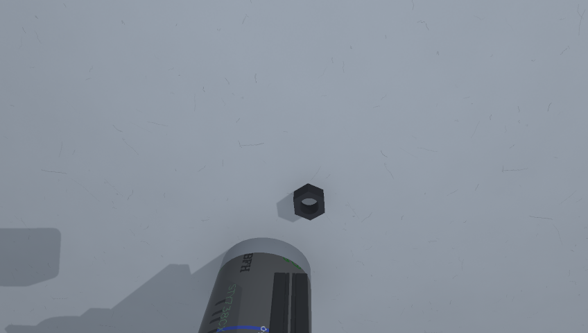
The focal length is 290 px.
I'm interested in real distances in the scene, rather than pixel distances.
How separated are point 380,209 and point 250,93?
0.369 ft

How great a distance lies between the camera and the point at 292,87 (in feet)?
0.530

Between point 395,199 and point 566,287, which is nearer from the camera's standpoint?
point 395,199

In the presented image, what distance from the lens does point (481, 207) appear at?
0.634 ft

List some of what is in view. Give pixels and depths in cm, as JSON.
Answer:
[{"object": "nut", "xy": [310, 209], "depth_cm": 19.3}]

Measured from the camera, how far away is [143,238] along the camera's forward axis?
0.713ft

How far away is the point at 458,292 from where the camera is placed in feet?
0.757

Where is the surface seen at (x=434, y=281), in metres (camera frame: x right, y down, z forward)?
(0.108, 0.088, 0.226)

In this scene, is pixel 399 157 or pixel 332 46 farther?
pixel 399 157

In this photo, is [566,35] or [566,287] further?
[566,287]

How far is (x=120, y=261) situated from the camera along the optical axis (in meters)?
0.229

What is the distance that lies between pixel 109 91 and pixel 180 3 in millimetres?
66

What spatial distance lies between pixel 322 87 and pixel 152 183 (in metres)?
0.126

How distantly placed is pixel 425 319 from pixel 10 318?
36.9cm

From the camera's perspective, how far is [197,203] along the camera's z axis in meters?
0.200

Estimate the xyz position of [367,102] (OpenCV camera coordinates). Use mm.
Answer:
(41, -36, 164)

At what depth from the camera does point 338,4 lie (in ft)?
0.466

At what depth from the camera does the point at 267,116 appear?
6.68 inches
